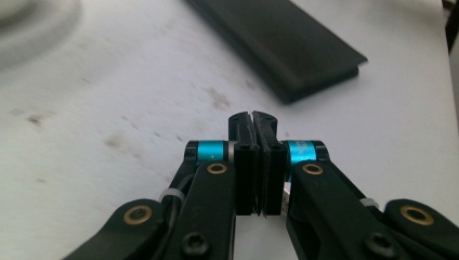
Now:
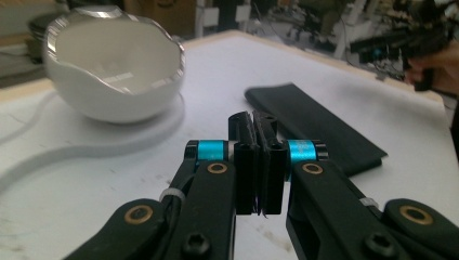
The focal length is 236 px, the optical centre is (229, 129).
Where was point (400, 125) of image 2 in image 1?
[386, 24]
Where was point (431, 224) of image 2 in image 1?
on the gripper
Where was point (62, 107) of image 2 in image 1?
out of view
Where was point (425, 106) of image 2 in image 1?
[421, 0]
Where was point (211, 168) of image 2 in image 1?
on the gripper
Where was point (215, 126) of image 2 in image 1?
[130, 32]
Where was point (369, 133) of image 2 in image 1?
[347, 36]
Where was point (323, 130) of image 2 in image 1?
[283, 30]
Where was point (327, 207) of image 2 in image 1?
on the gripper
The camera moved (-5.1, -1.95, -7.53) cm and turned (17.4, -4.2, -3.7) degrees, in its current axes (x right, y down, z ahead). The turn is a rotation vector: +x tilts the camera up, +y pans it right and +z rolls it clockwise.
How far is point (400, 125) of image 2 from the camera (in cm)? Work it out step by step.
Same point in image 1: (386, 24)
Lens distortion: small
Without the rotation = (386, 24) rotated by (-17.4, 4.2, 3.7) degrees = (403, 109)
Parallax in y = 109 - 125 = -16 px
Pixels from centre = 109 - 129 = -20 px
Depth = (focal length * move down - pixels from centre * move ahead) / parallax = (236 * (-1.95) - (-20) * (-7.53)) / (-16) = (-460.2 - 150.6) / (-16) = -610.8 / (-16) = 38.2 cm
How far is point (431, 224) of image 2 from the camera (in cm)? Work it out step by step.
Same point in image 1: it moves with the camera, so can't triangulate
Depth by eye ≈ 5.4 cm
